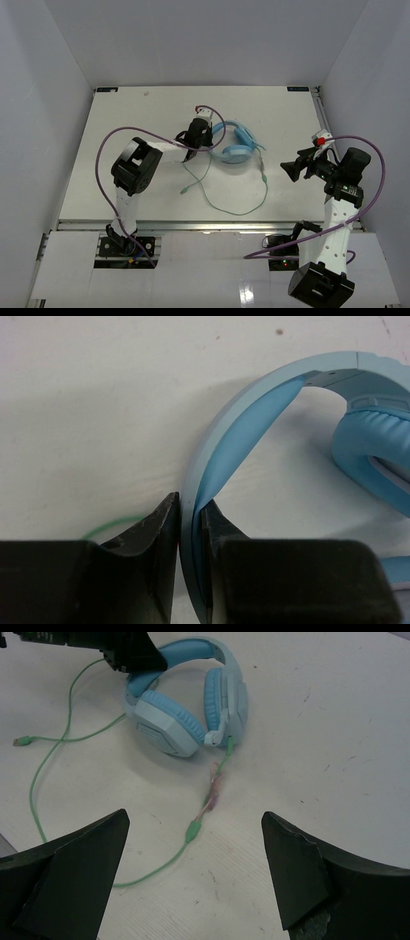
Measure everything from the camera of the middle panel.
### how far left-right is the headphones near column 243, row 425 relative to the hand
right: 2.6 centimeters

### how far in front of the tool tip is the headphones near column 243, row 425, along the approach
1.1 centimeters

